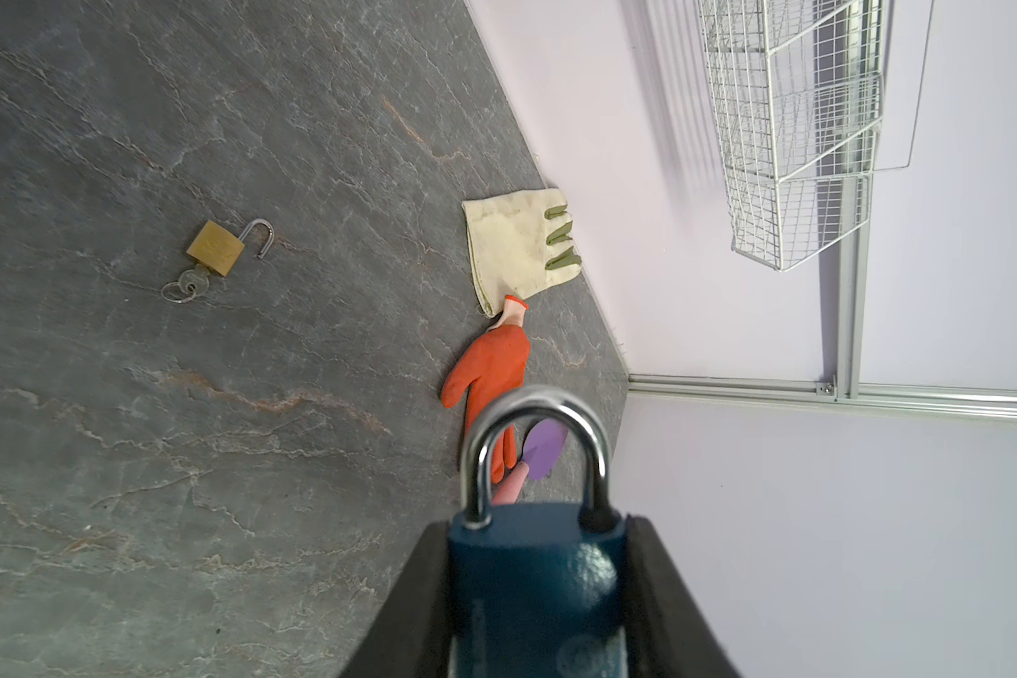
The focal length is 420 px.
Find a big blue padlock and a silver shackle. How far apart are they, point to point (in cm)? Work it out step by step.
Big blue padlock: pixel (534, 557), depth ≈ 7.9 cm
Silver shackle: pixel (534, 400), depth ≈ 9.0 cm
Gap in the image plane ≈ 2.5 cm
Depth gap = 9.0 - 7.9 = 1.1 cm
Distance = √(gap in the image plane² + depth gap²) = √(2.5² + 1.1²) = 2.7 cm
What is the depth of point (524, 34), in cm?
53.2
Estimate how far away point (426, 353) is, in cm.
42.5
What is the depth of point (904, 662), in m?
0.550
